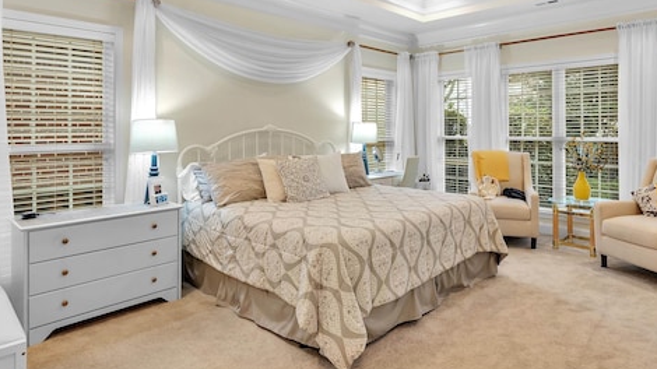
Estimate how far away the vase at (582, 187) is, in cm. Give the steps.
Edges: (581, 170), (581, 200)
Actual size ≈ 31.6 cm
Size in pixels = 200 - 170 = 30 px
Focal length ≈ 430 px
Distance from the camera = focal length * actual size / size in pixels = 430 * 31.6 / 30 = 452.9 cm
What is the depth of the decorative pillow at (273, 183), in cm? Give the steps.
Edges: (266, 158), (277, 202)
Actual size ≈ 39.8 cm
Size in pixels = sqrt((277 - 266)^2 + (202 - 158)^2) = 45 px
Distance from the camera = focal length * actual size / size in pixels = 430 * 39.8 / 45 = 380.3 cm
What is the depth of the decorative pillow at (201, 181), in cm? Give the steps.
Edges: (198, 165), (208, 202)
Actual size ≈ 32.9 cm
Size in pixels = sqrt((208 - 198)^2 + (202 - 165)^2) = 38 px
Distance from the camera = focal length * actual size / size in pixels = 430 * 32.9 / 38 = 372.3 cm
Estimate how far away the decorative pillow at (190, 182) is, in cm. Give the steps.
Edges: (189, 163), (190, 202)
Actual size ≈ 34.2 cm
Size in pixels = sqrt((190 - 189)^2 + (202 - 163)^2) = 39 px
Distance from the camera = focal length * actual size / size in pixels = 430 * 34.2 / 39 = 377.1 cm
